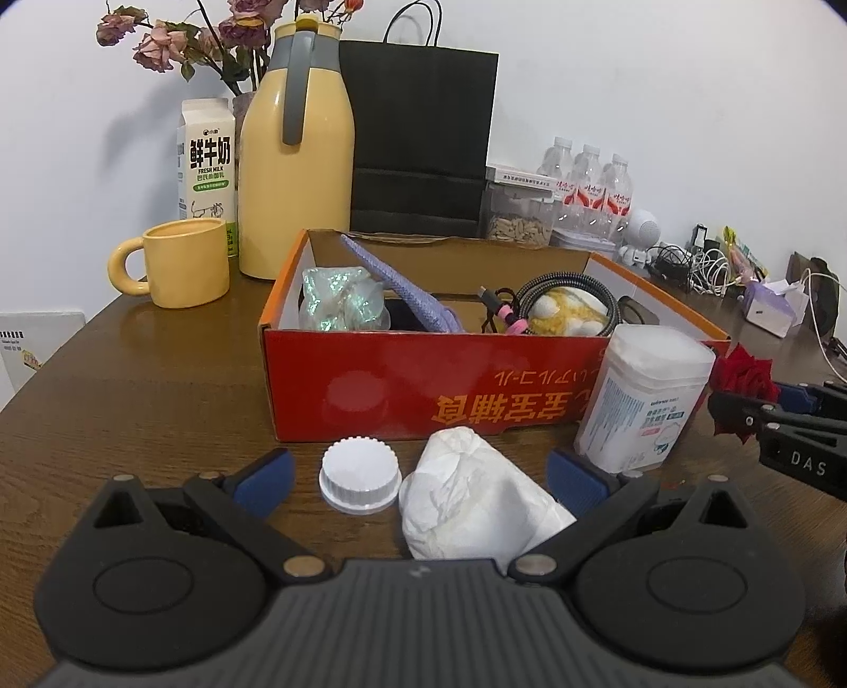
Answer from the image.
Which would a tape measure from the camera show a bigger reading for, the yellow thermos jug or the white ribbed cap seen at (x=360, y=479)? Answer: the yellow thermos jug
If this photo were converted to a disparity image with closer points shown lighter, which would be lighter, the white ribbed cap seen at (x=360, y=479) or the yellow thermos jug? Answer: the white ribbed cap
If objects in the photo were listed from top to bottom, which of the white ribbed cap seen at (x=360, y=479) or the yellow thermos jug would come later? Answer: the white ribbed cap
